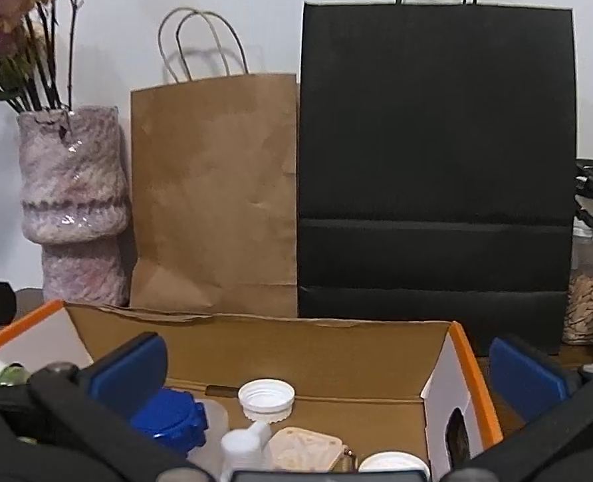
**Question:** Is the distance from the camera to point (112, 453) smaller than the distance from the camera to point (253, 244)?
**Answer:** Yes.

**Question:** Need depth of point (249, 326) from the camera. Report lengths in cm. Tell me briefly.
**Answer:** 37.6 cm, roughly.

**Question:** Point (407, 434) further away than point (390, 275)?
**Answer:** No.

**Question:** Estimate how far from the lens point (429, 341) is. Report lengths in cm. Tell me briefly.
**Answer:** Roughly 35.3 cm.

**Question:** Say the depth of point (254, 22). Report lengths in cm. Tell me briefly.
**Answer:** Around 53.3 cm.

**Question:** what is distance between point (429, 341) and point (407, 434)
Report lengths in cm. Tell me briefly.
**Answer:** About 7.1 cm, straight-line.

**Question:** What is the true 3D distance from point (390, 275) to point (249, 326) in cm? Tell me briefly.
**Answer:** 14.5 cm or so.

